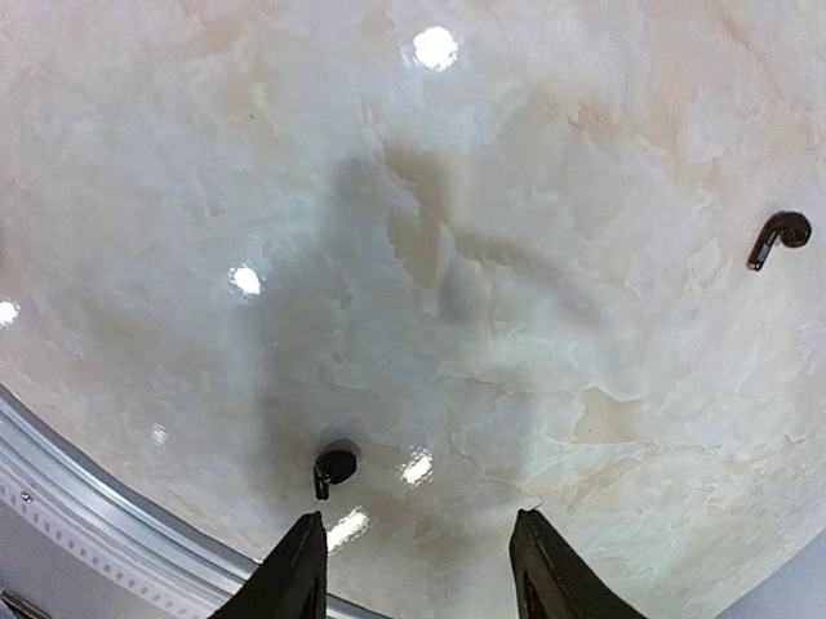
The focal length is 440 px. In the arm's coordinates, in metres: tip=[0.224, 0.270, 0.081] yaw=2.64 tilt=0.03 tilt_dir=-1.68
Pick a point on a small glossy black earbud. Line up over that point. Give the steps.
Small glossy black earbud: at (787, 226)
Going straight down, the gripper lands at: (419, 369)
Error right in the image: about 0.154 m
Error up in the image: about 0.060 m
Image right, in the arm's axes = (cos(yaw), sin(yaw)) = (cos(2.64), sin(2.64)) = (-0.877, 0.481)
Image up, in the arm's axes = (-sin(yaw), cos(yaw)) = (-0.481, -0.877)
Move = error right * image right + error up * image up = 0.154 * (-0.877, 0.481) + 0.060 * (-0.481, -0.877) = (-0.164, 0.021) m
New position = tip + move = (0.224, 0.270) + (-0.164, 0.021) = (0.060, 0.291) m
Distance to move = sqrt((-0.164)^2 + 0.021^2) = 0.165 m
Already lined up (within 0.02 m)? 0.165 >= 0.02, so no
